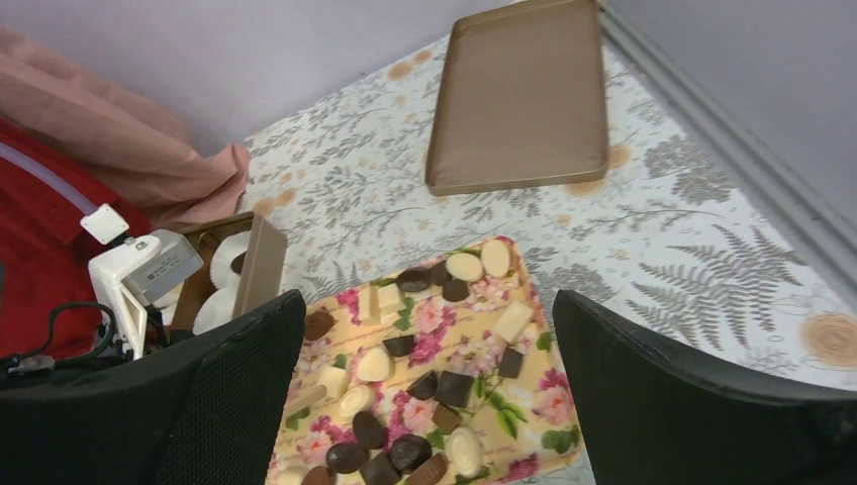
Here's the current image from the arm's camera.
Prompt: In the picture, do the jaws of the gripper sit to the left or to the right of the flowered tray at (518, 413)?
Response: left

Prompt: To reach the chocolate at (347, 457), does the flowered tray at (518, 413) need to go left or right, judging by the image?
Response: left

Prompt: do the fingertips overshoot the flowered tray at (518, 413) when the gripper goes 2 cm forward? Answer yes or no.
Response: no

